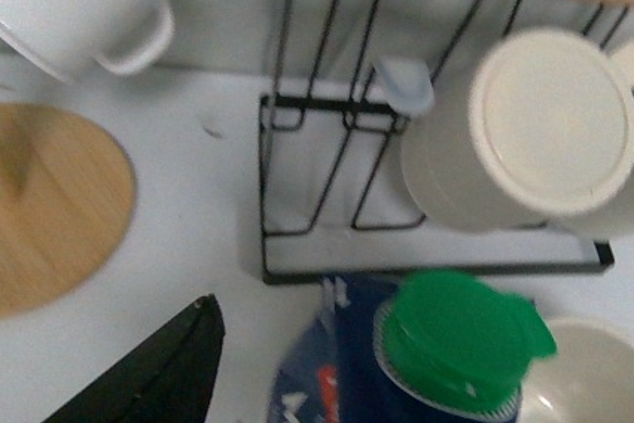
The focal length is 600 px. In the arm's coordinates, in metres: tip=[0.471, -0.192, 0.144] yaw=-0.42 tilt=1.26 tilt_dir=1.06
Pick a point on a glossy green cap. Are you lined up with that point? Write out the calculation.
Glossy green cap: at (463, 343)
Where the gripper would land if lowered vertically: (425, 341)
Offset right in the picture ≈ 0.008 m
Offset up in the picture ≈ 0.000 m
Picture right, in the arm's axes = (cos(yaw), sin(yaw)) = (cos(-0.42), sin(-0.42)) = (0.913, -0.408)
Picture up, in the arm's axes = (-sin(yaw), cos(yaw)) = (0.408, 0.913)
Move = offset right × picture right + offset up × picture up = 0.008 × (0.913, -0.408) + 0.000 × (0.408, 0.913) = (0.007, -0.003) m
Target = tip + move = (0.471, -0.192) + (0.007, -0.003) = (0.478, -0.195) m
Distance to move = √(0.007² + (-0.003)²) = 0.008 m
Lined up (within 0.02 m)? 0.008 < 0.02, so yes
